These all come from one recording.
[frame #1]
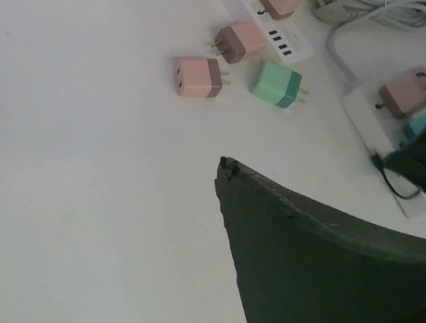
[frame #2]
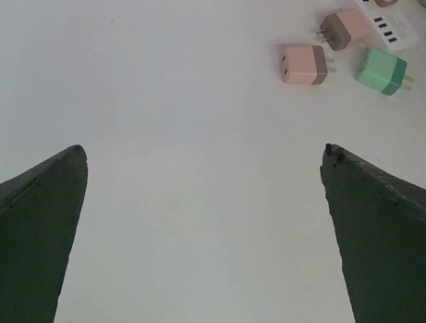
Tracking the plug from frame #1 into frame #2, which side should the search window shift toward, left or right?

right

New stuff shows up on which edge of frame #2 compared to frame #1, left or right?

left

